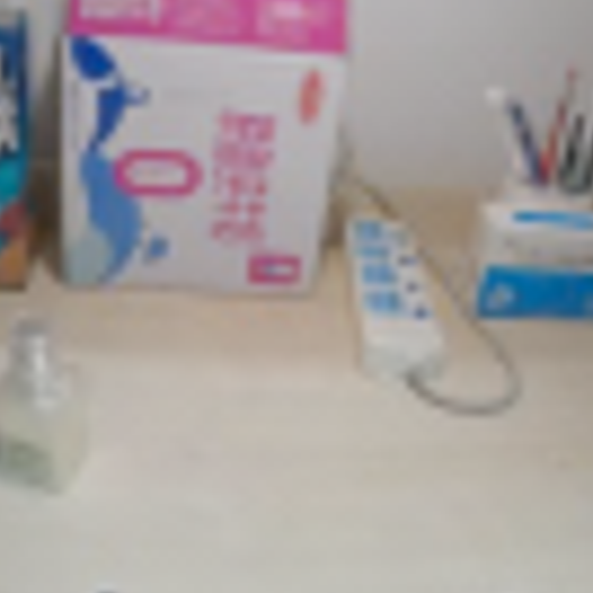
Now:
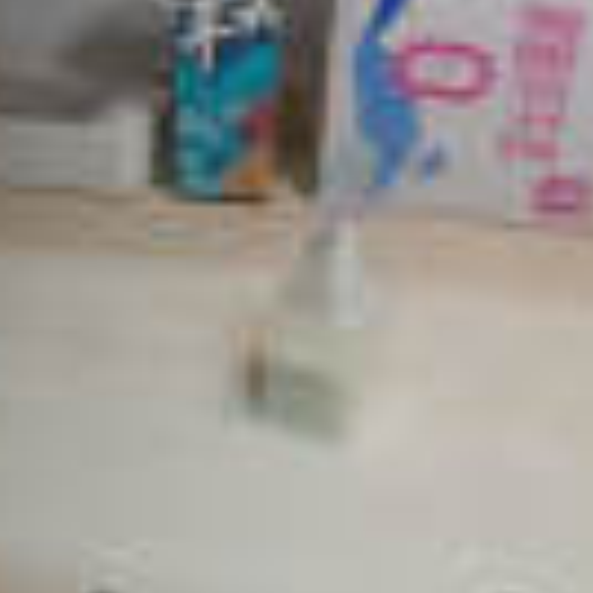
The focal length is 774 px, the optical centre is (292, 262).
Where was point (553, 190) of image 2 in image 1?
[262, 265]
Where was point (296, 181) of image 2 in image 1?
[51, 265]
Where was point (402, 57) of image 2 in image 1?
[121, 164]
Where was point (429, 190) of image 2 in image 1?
[156, 270]
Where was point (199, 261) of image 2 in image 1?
out of view
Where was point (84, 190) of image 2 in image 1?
out of view
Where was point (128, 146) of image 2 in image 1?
out of view
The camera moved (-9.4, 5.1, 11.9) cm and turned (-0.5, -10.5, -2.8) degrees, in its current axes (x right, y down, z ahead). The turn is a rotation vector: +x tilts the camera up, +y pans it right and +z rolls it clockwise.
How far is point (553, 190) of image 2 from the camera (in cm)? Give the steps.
In image 1: (262, 265)
Lens distortion: too large to triangulate
Depth ≈ 54.8 cm
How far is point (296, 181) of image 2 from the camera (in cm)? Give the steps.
In image 1: (51, 265)
Lens distortion: too large to triangulate
Depth ≈ 60.8 cm
